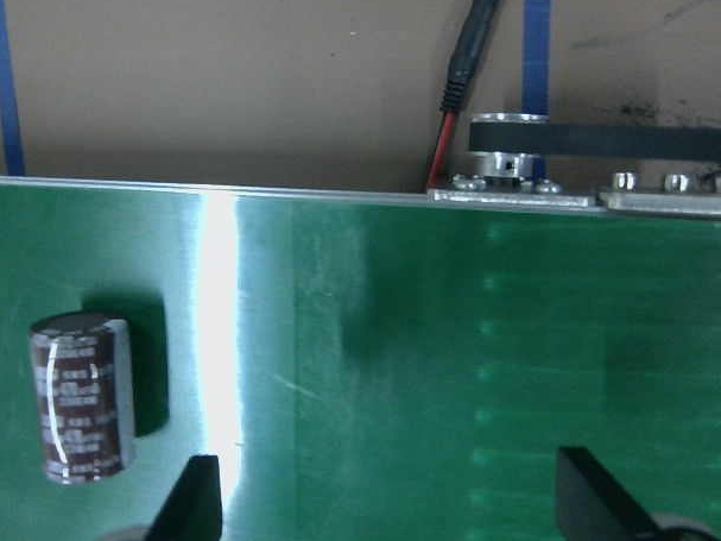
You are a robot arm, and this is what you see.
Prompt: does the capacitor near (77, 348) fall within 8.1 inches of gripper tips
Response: yes

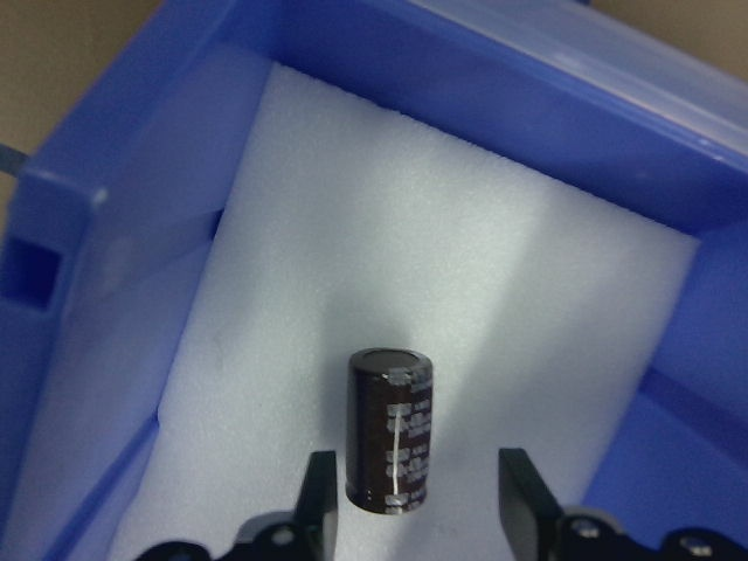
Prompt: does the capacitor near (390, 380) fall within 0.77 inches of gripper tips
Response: no

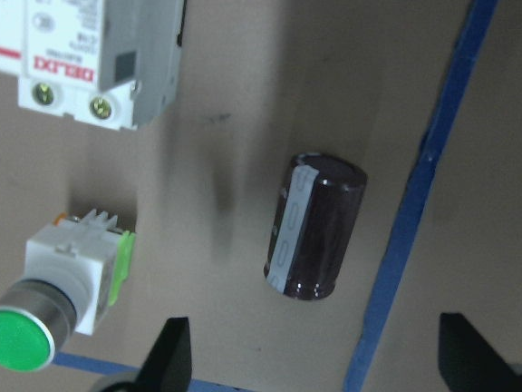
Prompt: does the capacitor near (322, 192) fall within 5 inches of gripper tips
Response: yes

